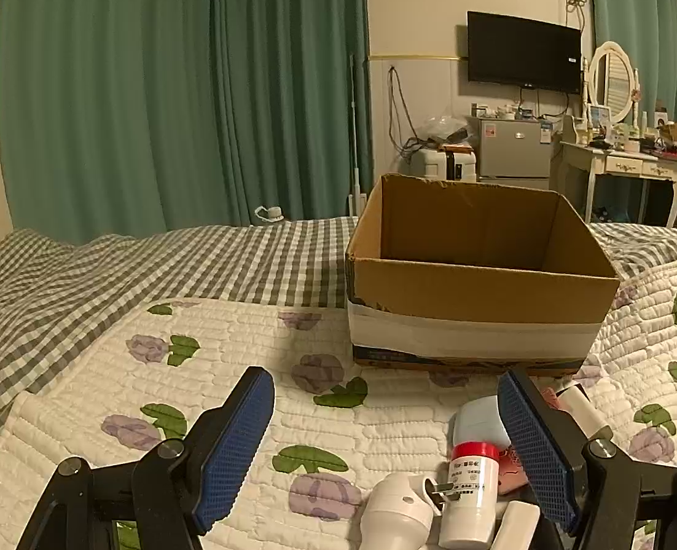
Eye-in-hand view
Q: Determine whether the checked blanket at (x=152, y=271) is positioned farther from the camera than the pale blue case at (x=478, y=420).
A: Yes.
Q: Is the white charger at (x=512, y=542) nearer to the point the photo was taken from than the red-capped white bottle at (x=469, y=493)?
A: Yes.
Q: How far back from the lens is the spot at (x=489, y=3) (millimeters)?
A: About 1639 mm.
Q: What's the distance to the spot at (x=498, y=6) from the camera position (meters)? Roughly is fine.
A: Roughly 1.64 m.
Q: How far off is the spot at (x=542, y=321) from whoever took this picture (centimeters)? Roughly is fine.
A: It's roughly 26 cm from the lens.
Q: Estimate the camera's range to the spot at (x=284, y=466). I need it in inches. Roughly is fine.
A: Its depth is about 9 in.
